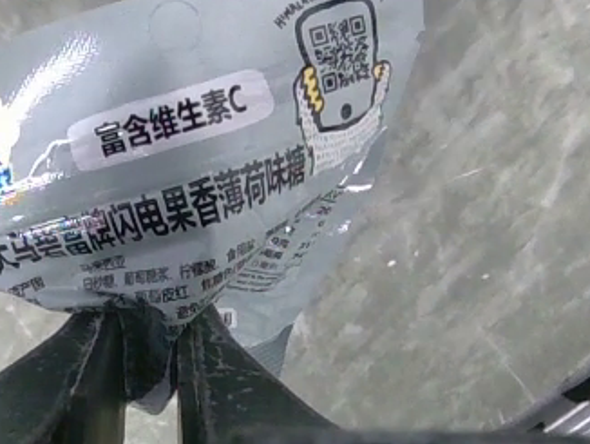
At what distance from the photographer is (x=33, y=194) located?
103 millimetres

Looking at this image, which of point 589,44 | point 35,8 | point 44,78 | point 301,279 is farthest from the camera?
point 589,44

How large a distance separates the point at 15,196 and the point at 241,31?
42 mm

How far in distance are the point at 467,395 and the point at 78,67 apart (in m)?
0.29

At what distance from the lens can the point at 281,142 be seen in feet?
0.36

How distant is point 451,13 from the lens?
26.1cm

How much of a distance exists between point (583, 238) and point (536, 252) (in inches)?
0.83

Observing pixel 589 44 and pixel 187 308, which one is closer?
pixel 187 308

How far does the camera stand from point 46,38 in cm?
9.7

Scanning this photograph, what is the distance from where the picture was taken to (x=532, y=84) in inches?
11.14

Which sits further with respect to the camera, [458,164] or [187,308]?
[458,164]

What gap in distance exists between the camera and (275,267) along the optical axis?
13.7 centimetres

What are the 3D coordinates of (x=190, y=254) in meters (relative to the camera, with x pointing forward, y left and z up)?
(0.109, 0.016, -0.005)

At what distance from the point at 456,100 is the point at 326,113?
174 mm

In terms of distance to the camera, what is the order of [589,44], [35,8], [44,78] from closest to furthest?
[44,78]
[35,8]
[589,44]

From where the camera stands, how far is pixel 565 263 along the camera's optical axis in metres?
0.33

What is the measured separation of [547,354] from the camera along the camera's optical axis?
13.80 inches

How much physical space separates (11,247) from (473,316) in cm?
25.6

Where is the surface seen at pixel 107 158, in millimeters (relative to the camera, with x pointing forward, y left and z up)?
(102, 28, 9)

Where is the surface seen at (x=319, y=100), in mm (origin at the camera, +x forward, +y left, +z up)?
(114, -4, 19)

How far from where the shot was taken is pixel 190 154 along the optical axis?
0.10 metres
